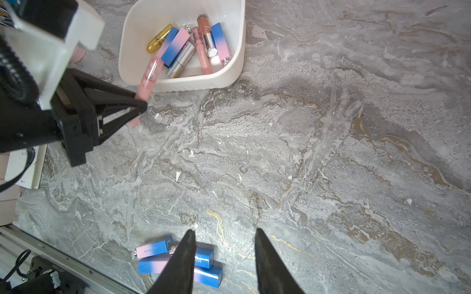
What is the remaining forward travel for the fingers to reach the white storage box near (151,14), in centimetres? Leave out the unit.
35.6

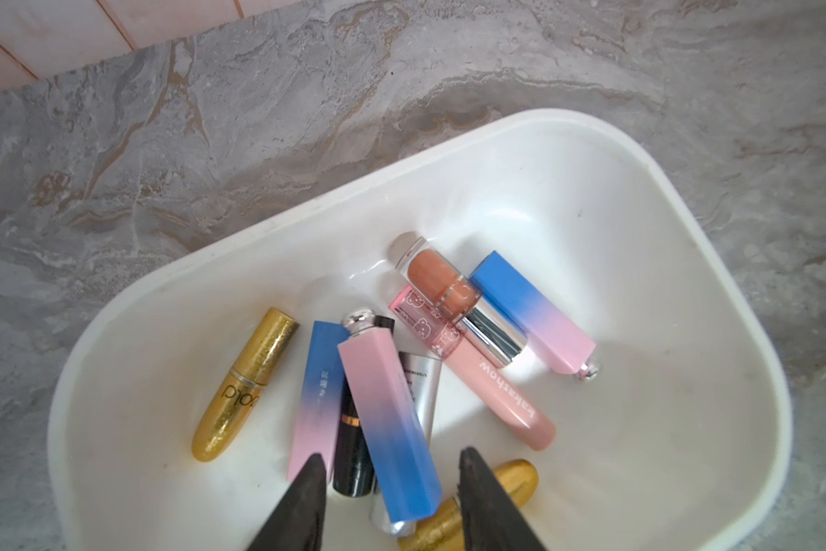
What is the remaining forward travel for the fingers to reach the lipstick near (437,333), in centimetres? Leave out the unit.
6.8

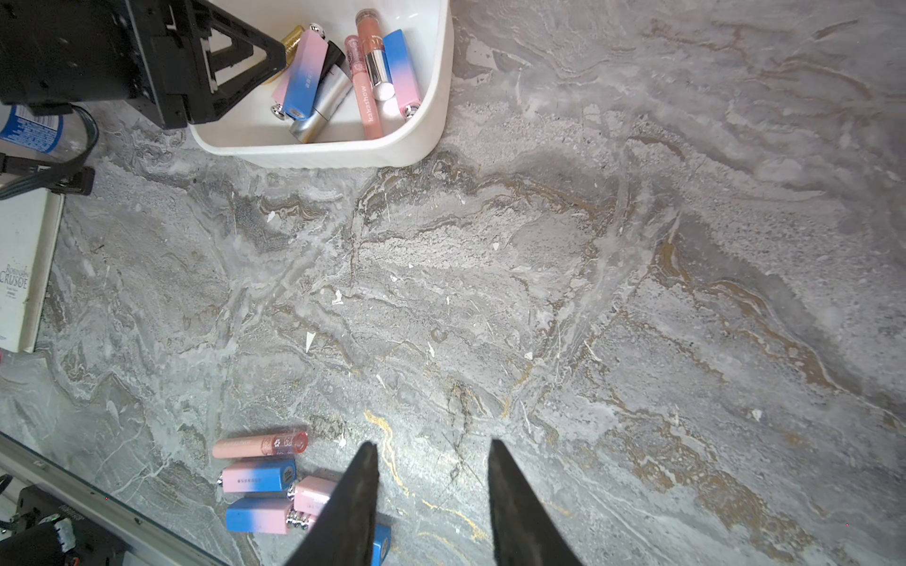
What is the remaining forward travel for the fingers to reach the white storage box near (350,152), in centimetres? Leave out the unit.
19.8

